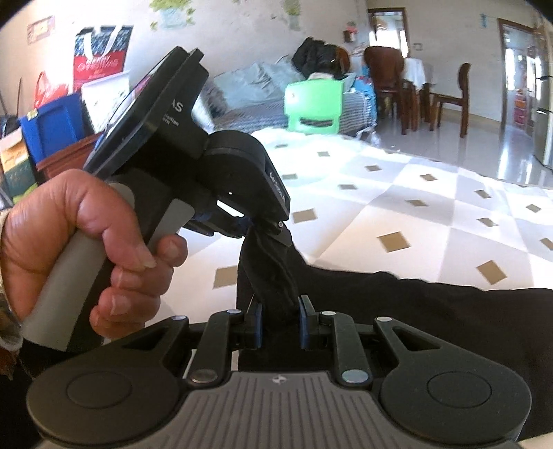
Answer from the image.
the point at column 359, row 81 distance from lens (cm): 171.9
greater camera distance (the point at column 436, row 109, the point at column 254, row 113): point at column 436, row 109
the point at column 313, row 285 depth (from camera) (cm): 30.4
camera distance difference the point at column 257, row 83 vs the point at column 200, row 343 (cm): 143.0
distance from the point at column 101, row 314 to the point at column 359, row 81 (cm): 221.7
